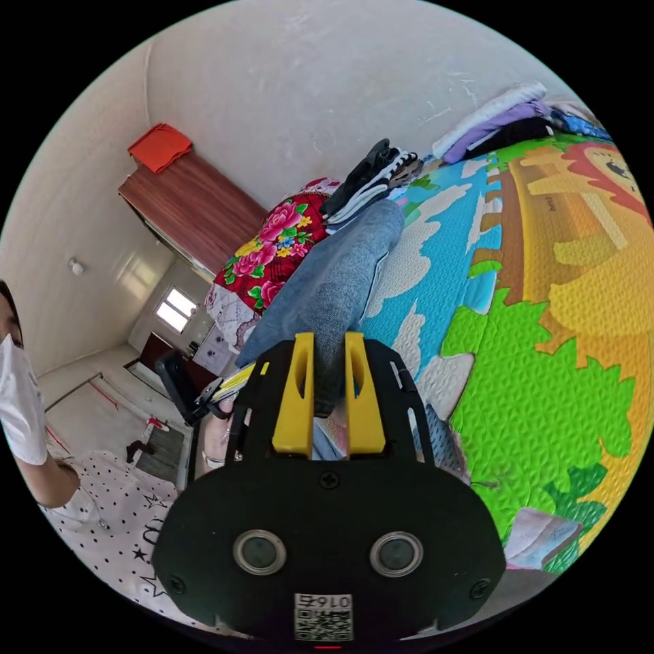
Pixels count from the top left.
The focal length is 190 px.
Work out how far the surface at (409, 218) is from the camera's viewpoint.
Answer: Roughly 33.7 centimetres
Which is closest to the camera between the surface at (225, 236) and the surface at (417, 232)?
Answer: The surface at (417, 232)
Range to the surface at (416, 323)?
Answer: Roughly 15.6 centimetres
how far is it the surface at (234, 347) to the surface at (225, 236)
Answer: Roughly 112.5 centimetres
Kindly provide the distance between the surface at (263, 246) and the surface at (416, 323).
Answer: Roughly 95.0 centimetres
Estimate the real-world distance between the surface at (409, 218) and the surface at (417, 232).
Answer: Roughly 10.5 centimetres
